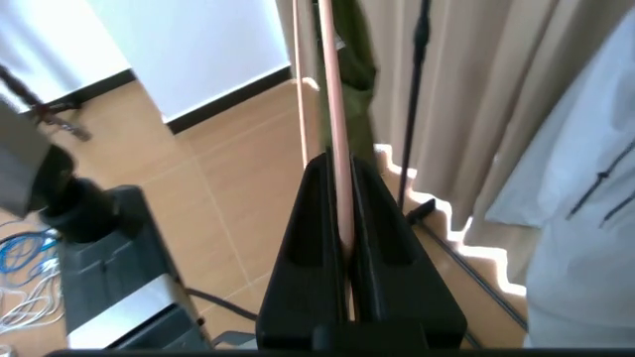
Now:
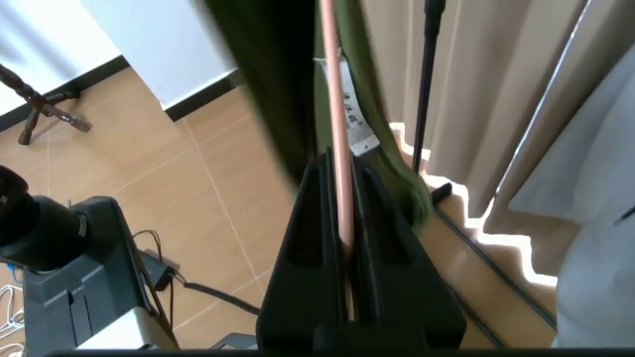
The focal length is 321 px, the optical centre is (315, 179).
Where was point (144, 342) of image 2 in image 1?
[170, 302]
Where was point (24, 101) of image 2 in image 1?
[27, 108]
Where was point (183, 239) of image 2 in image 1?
[178, 246]
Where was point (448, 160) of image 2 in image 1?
[433, 177]
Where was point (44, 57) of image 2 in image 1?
[50, 68]
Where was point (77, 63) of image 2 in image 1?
[82, 76]
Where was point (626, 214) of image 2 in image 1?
[575, 208]
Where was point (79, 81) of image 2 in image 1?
[83, 93]
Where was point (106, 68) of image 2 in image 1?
[112, 81]
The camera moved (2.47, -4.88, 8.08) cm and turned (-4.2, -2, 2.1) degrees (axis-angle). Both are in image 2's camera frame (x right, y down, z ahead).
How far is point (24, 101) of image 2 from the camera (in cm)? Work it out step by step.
Same point in image 1: (27, 108)
Lens distortion: too large to triangulate
Depth by eye ≈ 213.5 cm
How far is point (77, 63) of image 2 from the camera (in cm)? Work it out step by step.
Same point in image 1: (82, 76)
Lens distortion: small
With the camera's turn undone = (82, 76) rotated by (4.2, 2, -2.1) degrees = (89, 61)
Disparity in x = 89 - 77 = 12 px
Pixels from centre = 89 - 315 = -226 px
Depth = (focal length · move right - pixels from centre · move ahead) / disparity = (321 · 2.47 - (-226) · 8.08) / 12 = (792.87 - (-1826.08)) / 12 = 2618.95 / 12 = 218.2 cm
